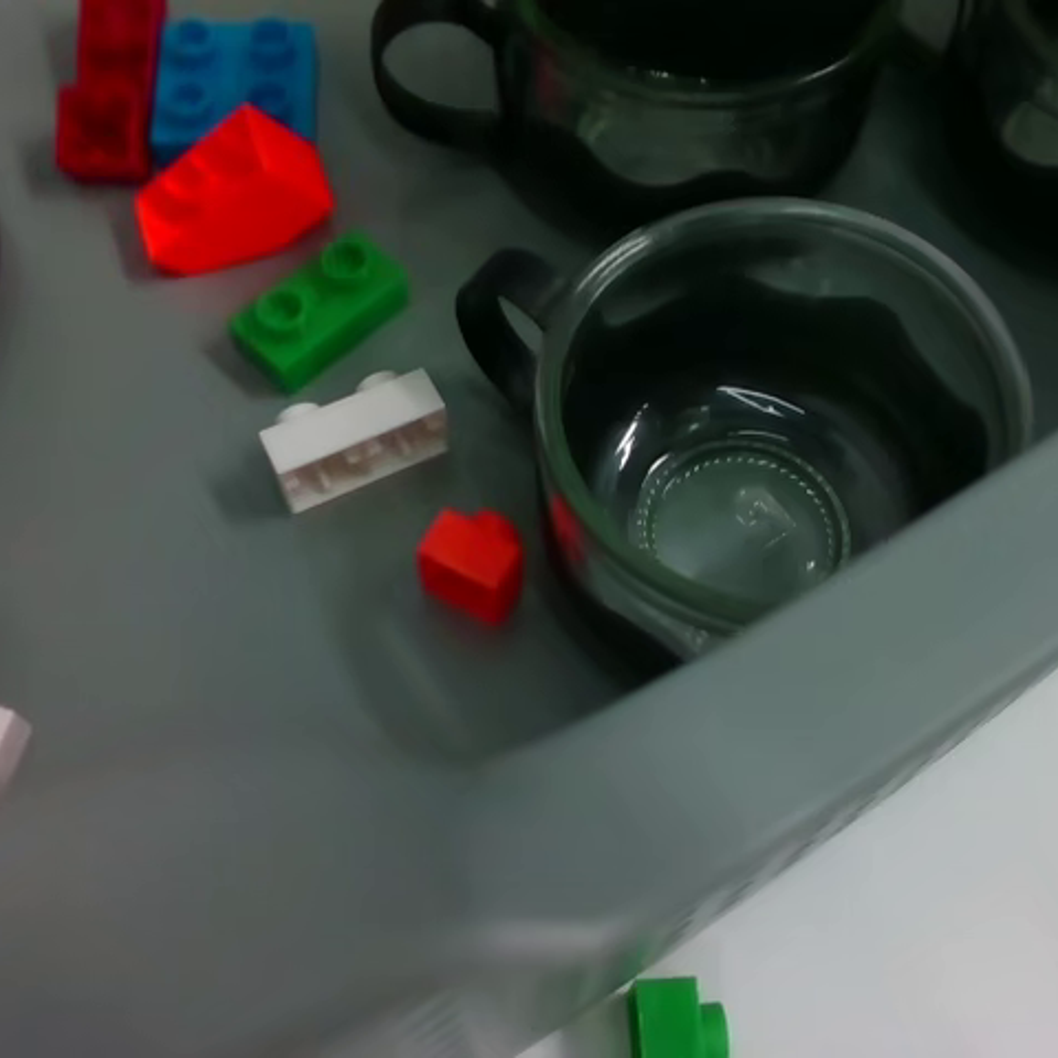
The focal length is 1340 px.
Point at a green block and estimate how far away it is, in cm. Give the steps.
Location: (320, 309)
Edge pixels: (257, 360), (389, 258)
Size in the image = sqrt((389 - 257)**2 + (360 - 258)**2) = 167 px
True size ~ 3.2 cm
Distance from the camera = focal length * true size / size in the image = 1340 * 3.2 / 167 = 25.7 cm
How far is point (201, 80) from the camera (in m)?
0.270
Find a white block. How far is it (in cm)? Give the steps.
Location: (355, 437)
Edge pixels: (274, 469), (443, 399)
Size in the image = sqrt((443 - 274)**2 + (469 - 399)**2) = 183 px
True size ~ 3.2 cm
Distance from the camera = focal length * true size / size in the image = 1340 * 3.2 / 183 = 23.4 cm
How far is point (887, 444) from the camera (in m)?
0.238
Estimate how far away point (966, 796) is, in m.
0.233
